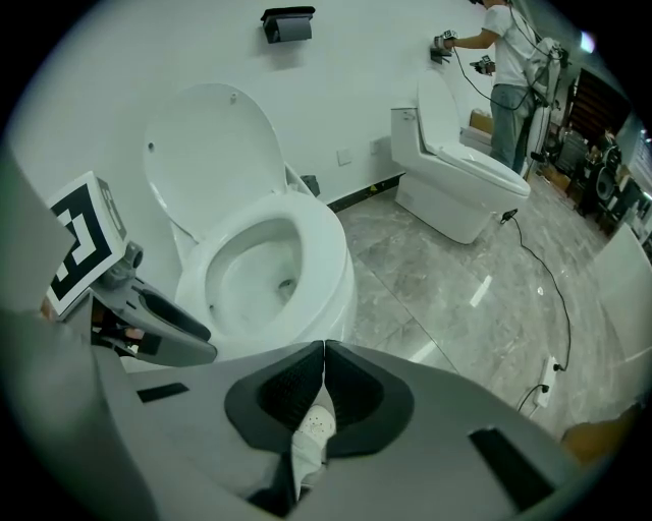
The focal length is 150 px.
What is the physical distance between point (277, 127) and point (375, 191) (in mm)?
779

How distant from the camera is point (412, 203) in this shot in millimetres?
855

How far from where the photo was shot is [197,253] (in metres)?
0.338

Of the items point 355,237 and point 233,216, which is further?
point 355,237

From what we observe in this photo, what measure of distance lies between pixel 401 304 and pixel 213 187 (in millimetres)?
763

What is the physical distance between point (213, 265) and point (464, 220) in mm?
1016

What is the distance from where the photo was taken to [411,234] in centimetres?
79.0

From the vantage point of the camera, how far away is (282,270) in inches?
20.53

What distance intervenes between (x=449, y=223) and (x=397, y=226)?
28.8 cm

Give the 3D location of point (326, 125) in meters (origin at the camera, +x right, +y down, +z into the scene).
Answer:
(-0.001, -0.688, 0.619)

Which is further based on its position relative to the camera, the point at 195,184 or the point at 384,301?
the point at 384,301

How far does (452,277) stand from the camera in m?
0.593

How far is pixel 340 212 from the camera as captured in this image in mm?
1020

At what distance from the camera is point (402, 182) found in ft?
2.788

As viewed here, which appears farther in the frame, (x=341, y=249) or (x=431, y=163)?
(x=431, y=163)

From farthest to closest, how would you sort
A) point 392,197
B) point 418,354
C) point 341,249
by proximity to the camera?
point 392,197 > point 418,354 > point 341,249

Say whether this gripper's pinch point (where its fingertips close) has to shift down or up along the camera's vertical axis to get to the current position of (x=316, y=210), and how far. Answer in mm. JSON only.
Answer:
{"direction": "up", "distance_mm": 175}

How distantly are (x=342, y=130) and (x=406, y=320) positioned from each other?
0.965 metres

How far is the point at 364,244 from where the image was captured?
0.809 m

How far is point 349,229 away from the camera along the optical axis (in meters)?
0.901

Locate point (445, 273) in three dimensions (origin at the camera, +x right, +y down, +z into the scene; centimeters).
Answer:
(55.5, 4.8, 61.3)

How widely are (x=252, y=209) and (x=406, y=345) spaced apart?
0.683 metres

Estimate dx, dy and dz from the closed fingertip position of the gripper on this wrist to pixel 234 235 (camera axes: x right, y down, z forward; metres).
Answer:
(-0.234, -0.125, 0.260)

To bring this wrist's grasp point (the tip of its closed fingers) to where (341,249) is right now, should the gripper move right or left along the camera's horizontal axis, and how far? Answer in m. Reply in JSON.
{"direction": "right", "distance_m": 0.033}

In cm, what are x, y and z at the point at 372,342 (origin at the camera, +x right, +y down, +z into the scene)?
(17.0, 29.7, 52.4)

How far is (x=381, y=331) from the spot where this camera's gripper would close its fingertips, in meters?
0.527

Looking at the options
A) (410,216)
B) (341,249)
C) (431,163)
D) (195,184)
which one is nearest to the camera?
(341,249)
